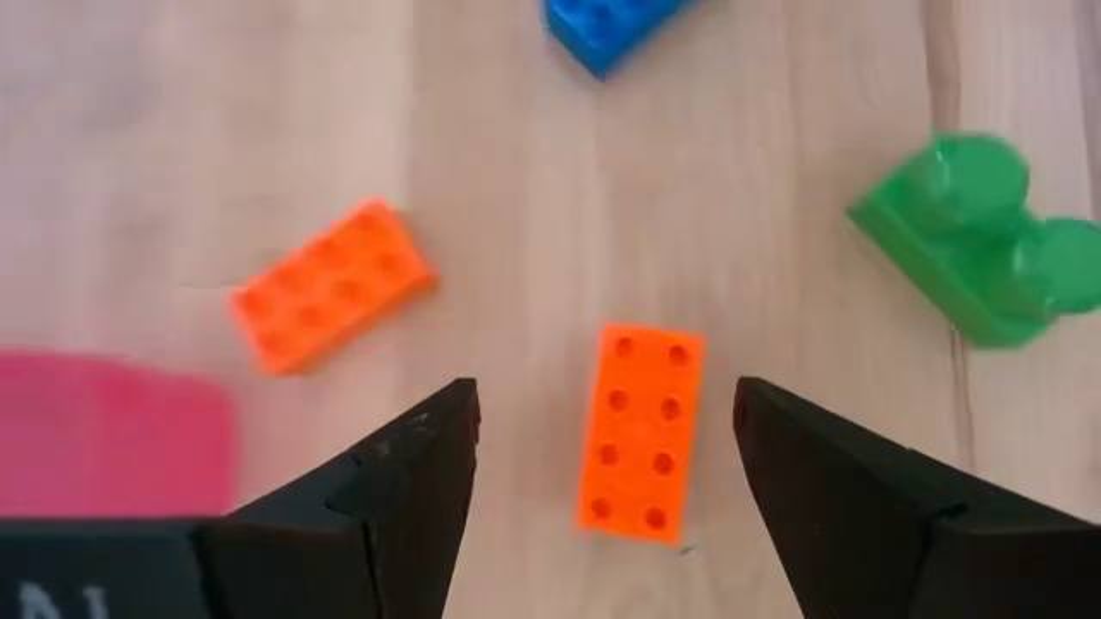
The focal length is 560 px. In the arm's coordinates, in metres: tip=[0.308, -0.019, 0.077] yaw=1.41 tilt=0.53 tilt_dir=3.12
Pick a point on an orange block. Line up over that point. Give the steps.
Orange block: at (640, 432)
Where the gripper would land: (606, 414)
Offset right in the image ≈ 0.010 m
Offset up in the image ≈ -0.005 m
Image right, in the arm's axes = (cos(yaw), sin(yaw)) = (cos(1.41), sin(1.41)) = (0.160, 0.987)
Image up, in the arm's axes = (-sin(yaw), cos(yaw)) = (-0.987, 0.160)
Move = offset right × image right + offset up × image up = 0.010 × (0.160, 0.987) + (-0.005) × (-0.987, 0.160) = (0.007, 0.009) m
Goal = tip + move = (0.308, -0.019) + (0.007, 0.009) = (0.315, -0.010) m
Length of the move = √(0.007² + 0.009²) = 0.011 m
Lined up before the move (within 0.02 m)? 0.011 < 0.02, so yes
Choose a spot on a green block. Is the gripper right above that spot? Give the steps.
Green block: at (972, 243)
Where the gripper would land: (606, 414)
Offset right in the image ≈ 0.107 m
Offset up in the image ≈ 0.048 m
Image right, in the arm's axes = (cos(yaw), sin(yaw)) = (cos(1.41), sin(1.41)) = (0.160, 0.987)
Image up, in the arm's axes = (-sin(yaw), cos(yaw)) = (-0.987, 0.160)
Move = offset right × image right + offset up × image up = 0.107 × (0.160, 0.987) + 0.048 × (-0.987, 0.160) = (-0.030, 0.113) m
Goal = tip + move = (0.308, -0.019) + (-0.030, 0.113) = (0.278, 0.094) m
Length of the move = √((-0.030)² + 0.113²) = 0.117 m
Lined up (within 0.02 m)? 0.117 ≥ 0.02, so no
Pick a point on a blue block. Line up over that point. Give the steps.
Blue block: at (602, 26)
Where the gripper would land: (606, 414)
Offset right in the image ≈ 0.002 m
Offset up in the image ≈ 0.128 m
Image right, in the arm's axes = (cos(yaw), sin(yaw)) = (cos(1.41), sin(1.41)) = (0.160, 0.987)
Image up, in the arm's axes = (-sin(yaw), cos(yaw)) = (-0.987, 0.160)
Move = offset right × image right + offset up × image up = 0.002 × (0.160, 0.987) + 0.128 × (-0.987, 0.160) = (-0.126, 0.022) m
Goal = tip + move = (0.308, -0.019) + (-0.126, 0.022) = (0.182, 0.003) m
Length of the move = √((-0.126)² + 0.022²) = 0.128 m
Lined up before the move (within 0.02 m)? 0.128 ≥ 0.02, so no
